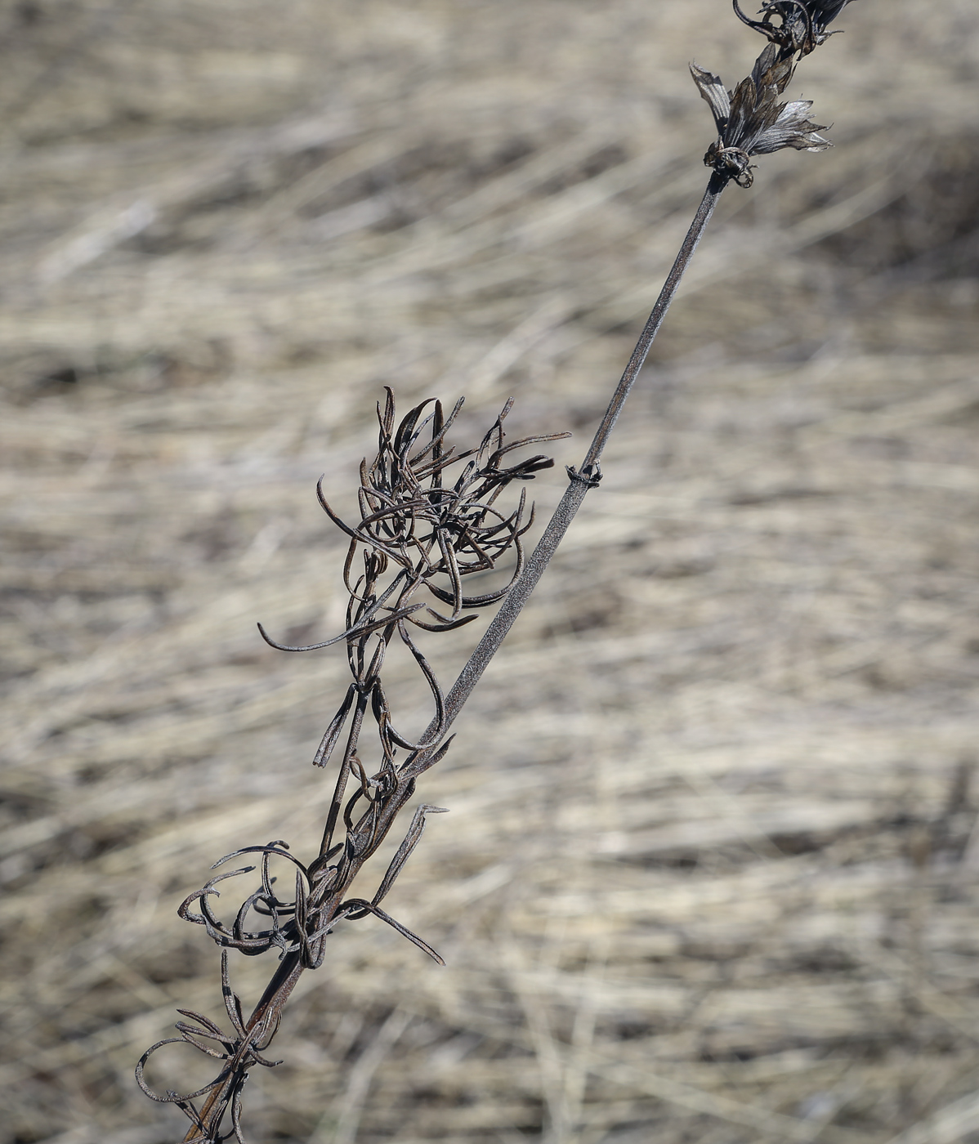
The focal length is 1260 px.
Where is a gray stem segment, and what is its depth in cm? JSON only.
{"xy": [580, 475], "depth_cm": 22.3}
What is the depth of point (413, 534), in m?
0.246
